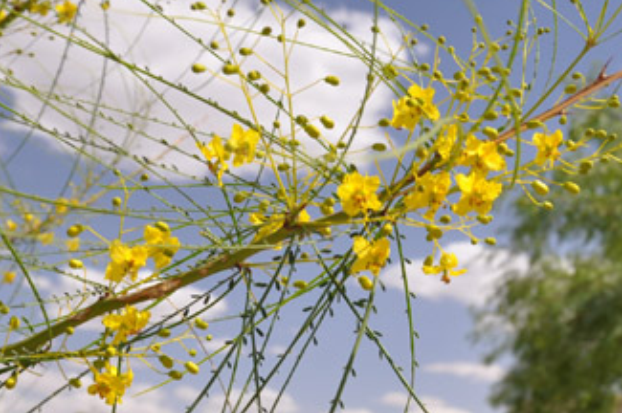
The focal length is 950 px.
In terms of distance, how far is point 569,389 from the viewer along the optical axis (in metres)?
5.87

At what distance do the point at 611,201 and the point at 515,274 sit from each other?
2.84 ft

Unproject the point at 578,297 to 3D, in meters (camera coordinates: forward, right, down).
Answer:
(5.80, 1.65, 0.56)

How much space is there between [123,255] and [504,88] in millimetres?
284

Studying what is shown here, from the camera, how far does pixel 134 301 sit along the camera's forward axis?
0.63 meters

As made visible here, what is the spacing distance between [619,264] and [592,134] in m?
5.44

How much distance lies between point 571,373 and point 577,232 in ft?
3.45

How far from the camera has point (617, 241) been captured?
6008 millimetres

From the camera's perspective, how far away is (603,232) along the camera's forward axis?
6.28 meters

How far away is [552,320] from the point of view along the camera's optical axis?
6.07 metres

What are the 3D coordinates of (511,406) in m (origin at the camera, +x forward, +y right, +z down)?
(6.59, 1.40, 1.39)

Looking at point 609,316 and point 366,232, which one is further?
point 609,316

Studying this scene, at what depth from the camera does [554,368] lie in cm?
593

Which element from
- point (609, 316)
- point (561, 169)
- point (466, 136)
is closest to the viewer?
point (466, 136)

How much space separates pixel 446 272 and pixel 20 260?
0.29 metres

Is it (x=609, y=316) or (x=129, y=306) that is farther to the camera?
(x=609, y=316)

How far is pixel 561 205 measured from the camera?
6278 millimetres

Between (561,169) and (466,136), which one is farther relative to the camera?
(561,169)

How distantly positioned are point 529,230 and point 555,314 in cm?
70

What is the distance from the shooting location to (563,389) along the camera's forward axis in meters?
5.91

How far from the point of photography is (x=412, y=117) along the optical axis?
68 centimetres

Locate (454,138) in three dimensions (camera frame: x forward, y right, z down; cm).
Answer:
(62, 9, -4)

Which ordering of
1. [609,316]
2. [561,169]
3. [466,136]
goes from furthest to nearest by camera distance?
[609,316] → [561,169] → [466,136]
